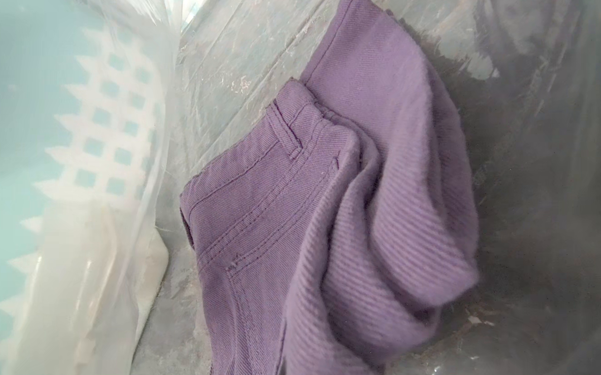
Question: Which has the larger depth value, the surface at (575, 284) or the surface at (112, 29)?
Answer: The surface at (112, 29).

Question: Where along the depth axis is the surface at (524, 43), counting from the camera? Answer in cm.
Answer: 16.1cm.

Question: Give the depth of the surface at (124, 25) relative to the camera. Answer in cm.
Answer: 67.8cm.

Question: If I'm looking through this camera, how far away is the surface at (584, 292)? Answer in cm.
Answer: 11.8cm.

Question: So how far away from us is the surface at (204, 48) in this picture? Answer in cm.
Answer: 53.8cm.

